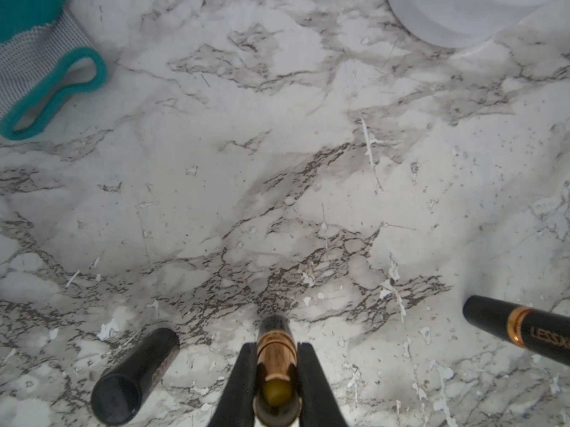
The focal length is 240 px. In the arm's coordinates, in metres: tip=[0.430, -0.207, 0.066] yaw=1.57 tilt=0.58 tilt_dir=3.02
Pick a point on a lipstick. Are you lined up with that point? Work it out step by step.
Lipstick: at (277, 357)
Going straight down, the gripper lands at: (272, 353)
Gap right in the picture ≈ 0.001 m
Gap up in the picture ≈ 0.001 m
Picture right, in the arm's axes = (cos(yaw), sin(yaw)) = (cos(1.57), sin(1.57)) = (0.001, 1.000)
Picture up, in the arm's axes = (-sin(yaw), cos(yaw)) = (-1.000, 0.001)
Move = gap right * picture right + gap up * picture up = 0.001 * (0.001, 1.000) + 0.001 * (-1.000, 0.001) = (-0.001, 0.001) m
Target = tip + move = (0.430, -0.207) + (-0.001, 0.001) = (0.429, -0.206) m
Length of the move = sqrt((-0.001)^2 + 0.001^2) = 0.001 m
Lined up (within 0.02 m)? 0.001 < 0.02, so yes
